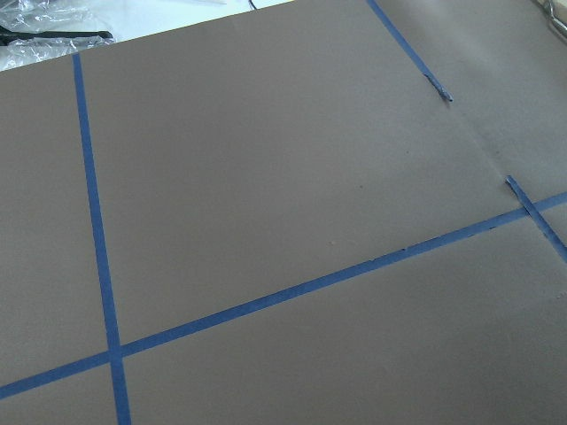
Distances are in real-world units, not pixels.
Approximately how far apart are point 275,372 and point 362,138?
259 mm

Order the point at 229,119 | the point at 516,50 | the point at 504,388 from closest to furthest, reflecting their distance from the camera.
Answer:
the point at 504,388 → the point at 229,119 → the point at 516,50

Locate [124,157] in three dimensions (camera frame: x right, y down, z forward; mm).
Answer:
(-173, -63, 447)

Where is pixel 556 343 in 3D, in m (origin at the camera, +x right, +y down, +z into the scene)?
(0.224, 0.106, 0.336)

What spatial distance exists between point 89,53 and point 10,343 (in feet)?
1.215

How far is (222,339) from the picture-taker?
34.7cm

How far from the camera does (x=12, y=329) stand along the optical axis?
35.6 centimetres

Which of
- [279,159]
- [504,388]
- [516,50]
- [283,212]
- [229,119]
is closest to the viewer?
[504,388]

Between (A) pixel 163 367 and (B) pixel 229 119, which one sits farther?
(B) pixel 229 119

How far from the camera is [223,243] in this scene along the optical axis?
391 mm

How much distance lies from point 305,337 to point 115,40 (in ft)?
1.967

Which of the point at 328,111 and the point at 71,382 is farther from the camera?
the point at 328,111

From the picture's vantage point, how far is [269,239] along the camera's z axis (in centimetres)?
39.2

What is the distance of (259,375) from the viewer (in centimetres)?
33.1

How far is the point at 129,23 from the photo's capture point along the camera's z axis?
2.337 feet

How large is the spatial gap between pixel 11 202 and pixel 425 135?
441mm

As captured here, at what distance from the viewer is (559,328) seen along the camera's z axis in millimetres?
342

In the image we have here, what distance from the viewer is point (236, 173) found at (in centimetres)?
43.3

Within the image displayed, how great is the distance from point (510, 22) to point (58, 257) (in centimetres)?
61.0

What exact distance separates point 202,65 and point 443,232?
34.9cm

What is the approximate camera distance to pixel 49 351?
1.132 feet

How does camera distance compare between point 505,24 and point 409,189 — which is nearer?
point 409,189

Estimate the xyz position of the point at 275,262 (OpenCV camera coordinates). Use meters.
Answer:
(-0.008, 0.044, 0.380)
